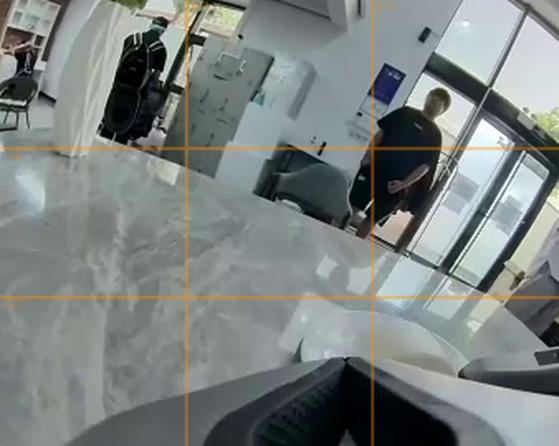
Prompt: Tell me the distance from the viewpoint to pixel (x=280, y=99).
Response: About 2.67 metres

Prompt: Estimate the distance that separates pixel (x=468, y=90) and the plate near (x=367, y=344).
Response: About 3.72 metres

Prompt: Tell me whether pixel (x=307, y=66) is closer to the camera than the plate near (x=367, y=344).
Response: No

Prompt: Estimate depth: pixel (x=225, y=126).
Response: About 2.81 metres

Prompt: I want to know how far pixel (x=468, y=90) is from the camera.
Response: About 2.45 metres

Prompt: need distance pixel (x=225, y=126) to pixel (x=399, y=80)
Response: About 2.09 metres

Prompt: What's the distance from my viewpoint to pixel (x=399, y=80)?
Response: About 2.53 metres

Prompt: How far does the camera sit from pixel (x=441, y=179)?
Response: About 2.86 metres

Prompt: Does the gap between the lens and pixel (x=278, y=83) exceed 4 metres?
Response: No

